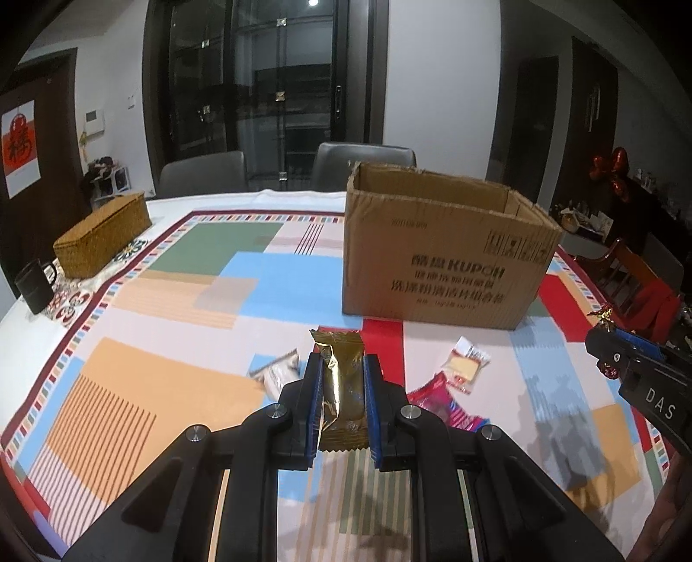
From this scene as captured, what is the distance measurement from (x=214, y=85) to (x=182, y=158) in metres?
0.595

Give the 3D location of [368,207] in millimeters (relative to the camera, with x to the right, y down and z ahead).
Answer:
(22, -76, 224)

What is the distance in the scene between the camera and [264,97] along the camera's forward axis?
3.852 ft

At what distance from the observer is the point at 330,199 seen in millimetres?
640

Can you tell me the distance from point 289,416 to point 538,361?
319 millimetres

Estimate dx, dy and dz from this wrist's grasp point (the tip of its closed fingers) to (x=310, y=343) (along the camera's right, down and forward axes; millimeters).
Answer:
(-35, 19, 149)

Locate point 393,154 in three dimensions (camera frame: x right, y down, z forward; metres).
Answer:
(0.179, -0.496, 0.840)

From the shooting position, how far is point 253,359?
0.260 metres

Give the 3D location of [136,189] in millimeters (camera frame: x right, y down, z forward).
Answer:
(-1566, -794, 1457)

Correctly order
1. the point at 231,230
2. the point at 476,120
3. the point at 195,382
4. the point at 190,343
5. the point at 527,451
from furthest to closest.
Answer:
the point at 476,120 → the point at 231,230 → the point at 190,343 → the point at 195,382 → the point at 527,451

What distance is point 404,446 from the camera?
6.4 cm

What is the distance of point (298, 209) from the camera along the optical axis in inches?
23.06

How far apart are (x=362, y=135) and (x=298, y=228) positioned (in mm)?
1075

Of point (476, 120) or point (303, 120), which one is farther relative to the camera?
point (303, 120)

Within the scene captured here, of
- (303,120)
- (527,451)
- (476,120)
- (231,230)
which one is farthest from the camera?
(303,120)

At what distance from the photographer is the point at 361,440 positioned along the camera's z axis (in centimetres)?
10.0

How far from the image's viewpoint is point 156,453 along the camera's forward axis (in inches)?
6.45

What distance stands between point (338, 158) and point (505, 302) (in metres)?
0.802

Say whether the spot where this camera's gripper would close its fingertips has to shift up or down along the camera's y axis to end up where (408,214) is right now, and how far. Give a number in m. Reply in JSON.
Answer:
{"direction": "up", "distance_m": 0.104}

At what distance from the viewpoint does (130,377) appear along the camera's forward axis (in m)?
0.221

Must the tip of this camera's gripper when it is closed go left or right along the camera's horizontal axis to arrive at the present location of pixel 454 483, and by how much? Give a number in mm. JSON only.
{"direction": "right", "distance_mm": 26}

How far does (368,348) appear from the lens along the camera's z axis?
0.908 feet

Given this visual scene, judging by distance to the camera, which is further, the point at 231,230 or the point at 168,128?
the point at 168,128

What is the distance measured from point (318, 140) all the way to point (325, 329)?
138.6 centimetres

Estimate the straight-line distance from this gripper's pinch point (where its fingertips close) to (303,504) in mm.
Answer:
130

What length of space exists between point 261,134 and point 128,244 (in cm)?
118.8

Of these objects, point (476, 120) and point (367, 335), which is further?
point (476, 120)
